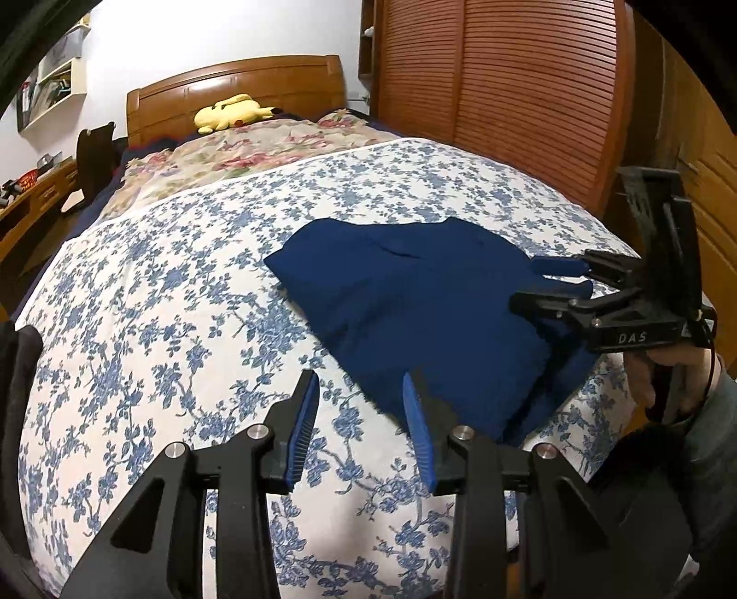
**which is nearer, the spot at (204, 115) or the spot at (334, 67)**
the spot at (204, 115)

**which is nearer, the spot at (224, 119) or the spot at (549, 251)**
the spot at (549, 251)

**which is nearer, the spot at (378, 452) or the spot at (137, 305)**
the spot at (378, 452)

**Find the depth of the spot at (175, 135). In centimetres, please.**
about 118.1 cm

